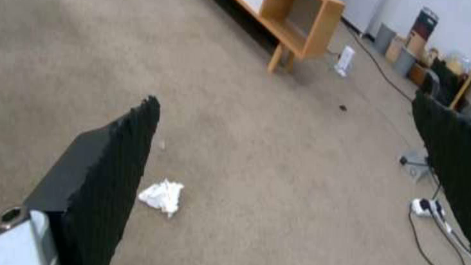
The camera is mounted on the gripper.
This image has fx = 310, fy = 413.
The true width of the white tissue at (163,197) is 3.0 inches.
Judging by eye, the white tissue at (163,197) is 28.3 inches from the camera.
